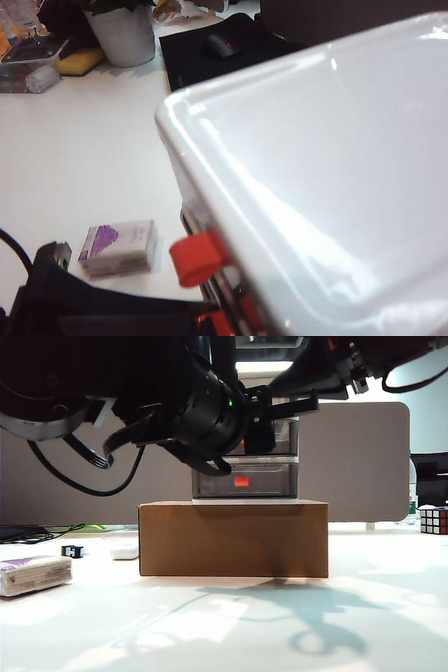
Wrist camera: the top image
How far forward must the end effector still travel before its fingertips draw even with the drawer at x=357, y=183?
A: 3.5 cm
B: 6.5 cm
A
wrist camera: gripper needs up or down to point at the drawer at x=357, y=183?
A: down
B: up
B
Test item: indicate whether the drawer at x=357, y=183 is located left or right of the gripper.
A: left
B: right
B
